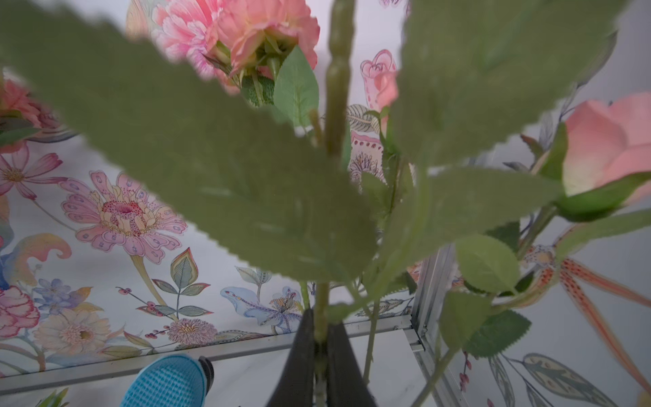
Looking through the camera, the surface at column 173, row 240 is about 35 centimetres away.
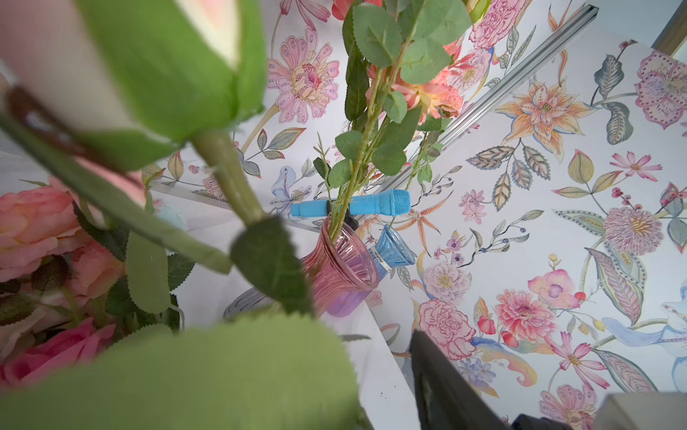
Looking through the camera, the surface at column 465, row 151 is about 75 centimetres away.
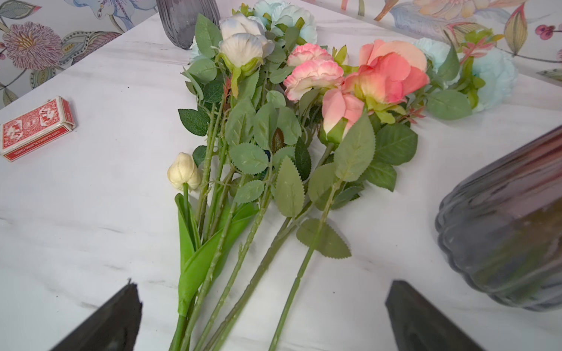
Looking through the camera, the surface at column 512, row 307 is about 23 centimetres away.
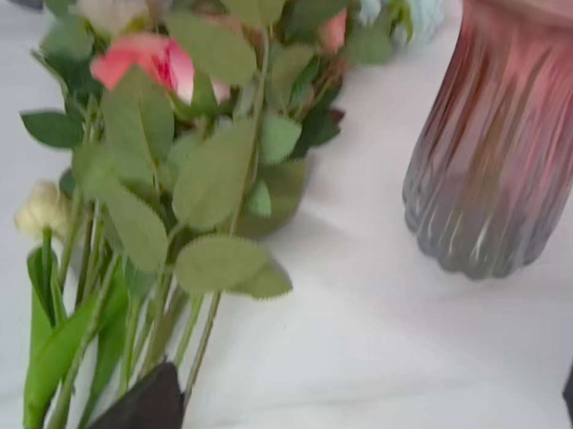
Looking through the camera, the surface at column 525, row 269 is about 26 centimetres away.
